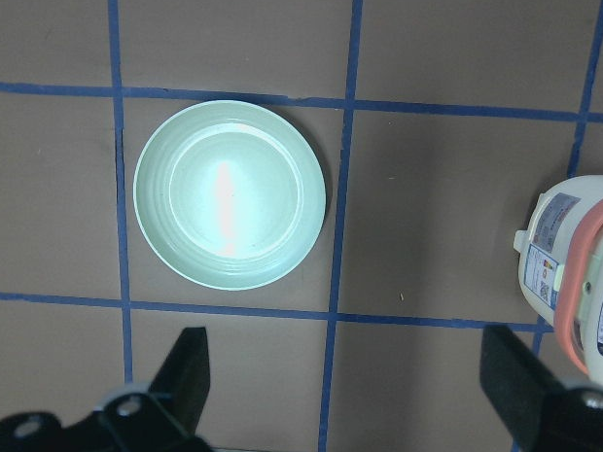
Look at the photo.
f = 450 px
In the real scene, the cooker located at <576, 276> and the spot at <589, 436> are separated by 28.5 centimetres, point to point.
In the real scene, the spot at <399, 322> and the spot at <367, 18> are separated by 32.7 centimetres, point to point.
In the real scene, the spot at <309, 293> and the spot at <77, 136> are separated by 30.4 centimetres, point to point.
In the real scene, the spot at <464, 295> and the spot at <31, 263> are separated by 49.0 centimetres, point to point.
Of the spot at <77, 136> and the cooker located at <576, 276>, the one in front from the camera's view is the cooker located at <576, 276>.
The spot at <309, 293> is at a depth of 50.8 centimetres.
The estimated depth of the spot at <464, 295> from the camera is 50.2 centimetres.
The photo places the spot at <367, 18> at a depth of 45.5 centimetres.
